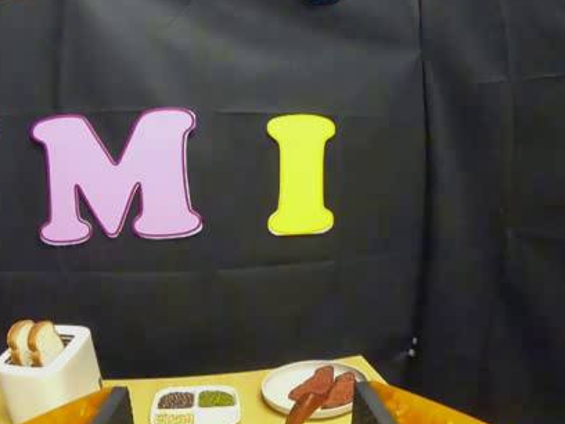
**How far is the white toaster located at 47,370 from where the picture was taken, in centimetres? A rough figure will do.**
Roughly 57 centimetres

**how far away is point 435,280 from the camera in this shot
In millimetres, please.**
Roughly 1123 millimetres

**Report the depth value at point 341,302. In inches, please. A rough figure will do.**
Roughly 43 inches

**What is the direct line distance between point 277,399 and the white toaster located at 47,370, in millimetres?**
Roughly 407 millimetres

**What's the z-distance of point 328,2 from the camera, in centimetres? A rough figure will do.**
Roughly 105 centimetres

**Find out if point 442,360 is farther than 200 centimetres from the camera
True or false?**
False

